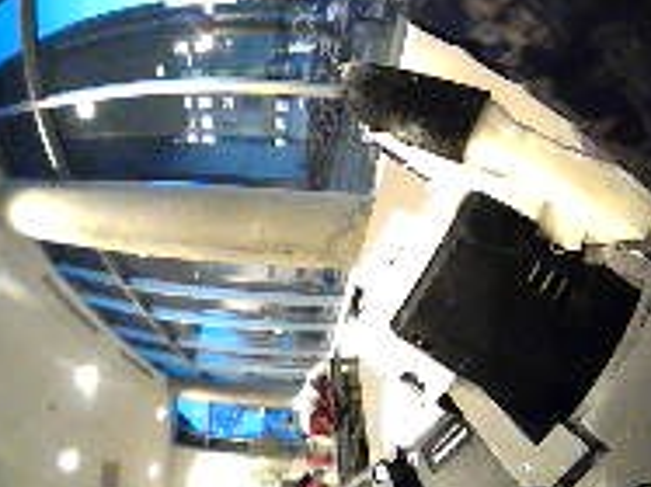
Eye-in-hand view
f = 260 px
How far into the scene is point x=161, y=349, counting from the camera? Answer in meters.
=> 5.03
What's the camera's distance to point x=308, y=342? Answer in meters.
=> 4.97
Point x=113, y=283 — depth? Answer in meters.
=> 3.39
2 meters — is point x=262, y=321 closer than that to the camera?
=> no
distance camera point x=217, y=318
Answer in meters.
=> 4.23
Distance of point x=308, y=342 relative to point x=113, y=283? Answer in meters.
=> 3.50
How far is point x=217, y=321 beyond point x=322, y=266 as seen from the camera? Answer in meters.
=> 2.27
